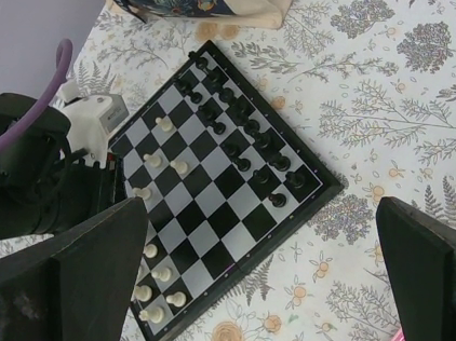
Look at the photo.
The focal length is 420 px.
[request] Which is the farther of the board @ (217, 226) and the white pawn @ (155, 161) from the gripper's fingertips?
[a] the board
[b] the white pawn
[reply] b
[request] Is the small round-headed cream-white pawn @ (176, 299) inside the sphere of radius 90 centimeters centered on the gripper fingertips?
[a] No
[b] Yes
[reply] b
